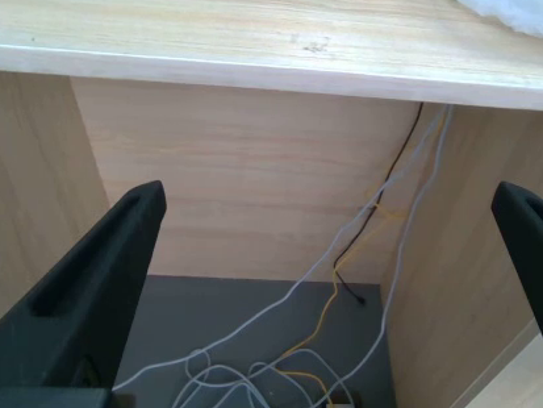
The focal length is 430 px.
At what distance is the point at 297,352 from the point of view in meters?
1.09

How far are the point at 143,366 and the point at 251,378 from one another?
265 mm

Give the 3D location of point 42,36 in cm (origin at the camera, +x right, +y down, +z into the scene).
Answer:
(-16.4, -12.0, 31.9)

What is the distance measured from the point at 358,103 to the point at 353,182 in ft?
0.66

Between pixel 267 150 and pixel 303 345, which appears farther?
pixel 303 345

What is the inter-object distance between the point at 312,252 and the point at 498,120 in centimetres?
61.7

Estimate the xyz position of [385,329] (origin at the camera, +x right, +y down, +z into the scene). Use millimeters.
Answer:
(303, 337, 1128)

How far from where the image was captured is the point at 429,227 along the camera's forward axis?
0.89 meters

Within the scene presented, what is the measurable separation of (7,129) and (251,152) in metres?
0.43

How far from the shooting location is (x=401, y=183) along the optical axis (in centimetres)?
94.7

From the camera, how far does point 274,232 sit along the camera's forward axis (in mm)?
1088

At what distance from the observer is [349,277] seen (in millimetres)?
1198

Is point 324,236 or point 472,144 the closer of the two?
point 472,144

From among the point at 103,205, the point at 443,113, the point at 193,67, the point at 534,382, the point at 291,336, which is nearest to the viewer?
the point at 193,67

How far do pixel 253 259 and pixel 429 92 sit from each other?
901 millimetres

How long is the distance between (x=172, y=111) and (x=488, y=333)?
0.68 m

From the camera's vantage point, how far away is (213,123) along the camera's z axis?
2.820 ft

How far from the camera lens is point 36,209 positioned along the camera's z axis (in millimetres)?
717

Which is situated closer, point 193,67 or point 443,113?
point 193,67

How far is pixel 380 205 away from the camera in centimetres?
100.1

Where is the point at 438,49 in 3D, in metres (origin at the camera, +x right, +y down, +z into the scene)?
(0.132, -0.123, 0.337)

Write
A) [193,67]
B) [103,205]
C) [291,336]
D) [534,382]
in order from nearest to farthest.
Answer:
[193,67] → [534,382] → [103,205] → [291,336]

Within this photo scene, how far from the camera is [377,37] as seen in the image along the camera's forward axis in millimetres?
342
